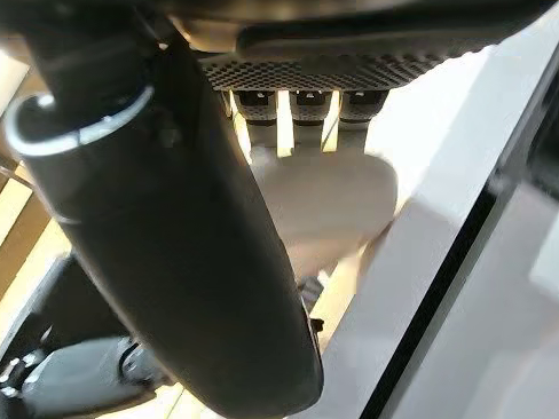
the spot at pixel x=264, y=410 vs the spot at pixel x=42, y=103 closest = spot at pixel x=42, y=103
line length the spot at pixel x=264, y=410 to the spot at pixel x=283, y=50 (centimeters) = 8.2
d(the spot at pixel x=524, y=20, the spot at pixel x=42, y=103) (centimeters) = 6.9
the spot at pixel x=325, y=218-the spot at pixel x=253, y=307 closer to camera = spot at pixel x=253, y=307
